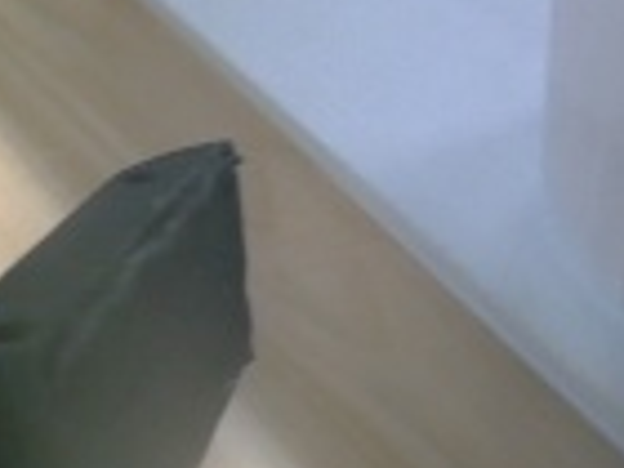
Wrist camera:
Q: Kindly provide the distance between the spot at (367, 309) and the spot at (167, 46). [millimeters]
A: 99 millimeters
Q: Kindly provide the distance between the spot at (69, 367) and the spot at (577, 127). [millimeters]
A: 106 millimeters
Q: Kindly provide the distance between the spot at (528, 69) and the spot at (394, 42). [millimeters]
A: 33 millimeters
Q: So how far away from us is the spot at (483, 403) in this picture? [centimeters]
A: 19.1 centimeters
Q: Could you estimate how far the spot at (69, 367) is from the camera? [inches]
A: 2.8 inches
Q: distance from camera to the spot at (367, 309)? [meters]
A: 0.207 meters
